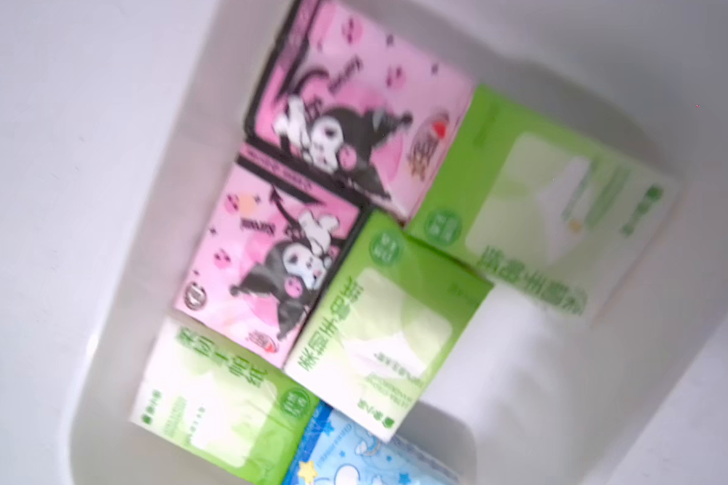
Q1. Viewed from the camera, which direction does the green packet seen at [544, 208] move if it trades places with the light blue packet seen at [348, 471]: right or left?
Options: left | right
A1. left

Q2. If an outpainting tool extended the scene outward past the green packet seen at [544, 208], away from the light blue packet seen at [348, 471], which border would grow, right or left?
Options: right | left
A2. right

